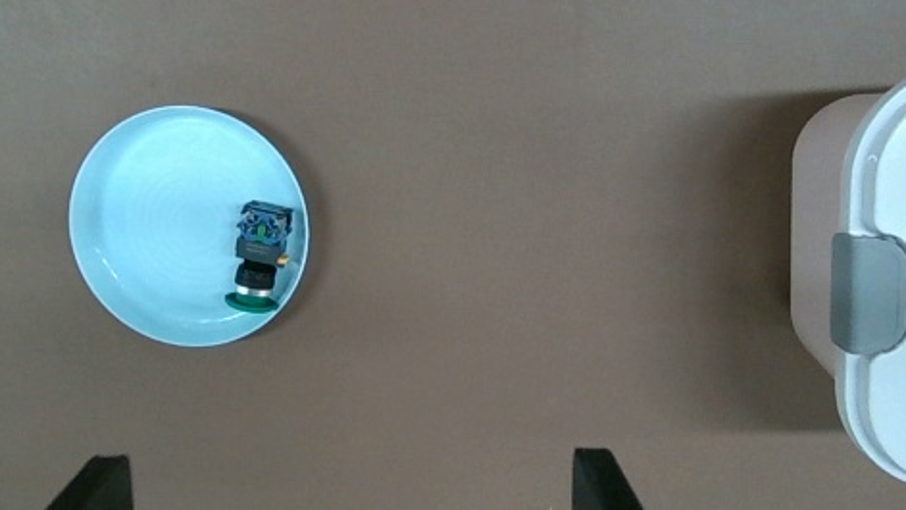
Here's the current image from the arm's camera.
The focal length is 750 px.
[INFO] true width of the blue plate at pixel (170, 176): 18 centimetres
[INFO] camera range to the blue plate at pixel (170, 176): 57 centimetres
